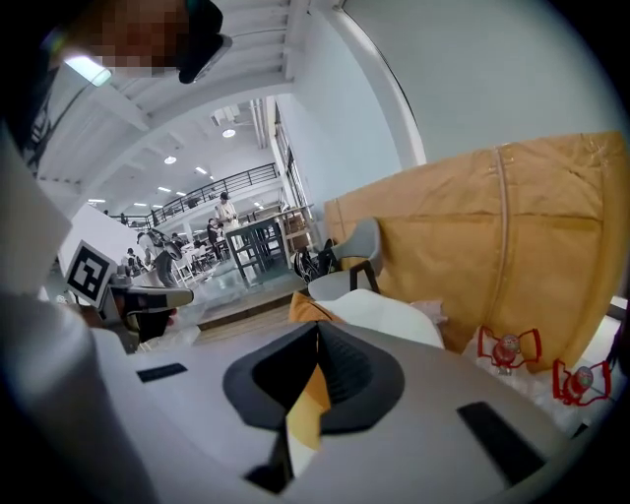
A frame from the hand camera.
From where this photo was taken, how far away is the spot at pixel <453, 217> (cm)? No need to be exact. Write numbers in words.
forty-four centimetres
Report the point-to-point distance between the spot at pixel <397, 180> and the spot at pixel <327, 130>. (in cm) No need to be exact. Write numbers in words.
ninety-two centimetres
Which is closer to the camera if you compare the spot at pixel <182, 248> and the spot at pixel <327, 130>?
the spot at pixel <327, 130>
